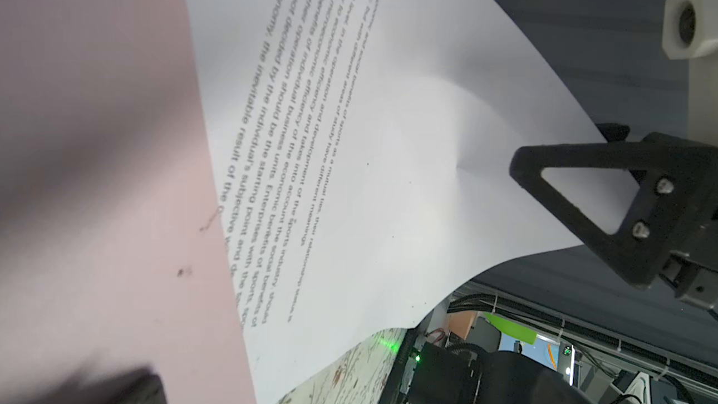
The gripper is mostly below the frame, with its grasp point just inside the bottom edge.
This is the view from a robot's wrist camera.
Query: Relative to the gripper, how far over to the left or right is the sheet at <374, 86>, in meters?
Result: 0.015 meters right
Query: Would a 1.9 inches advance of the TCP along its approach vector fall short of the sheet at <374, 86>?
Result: yes
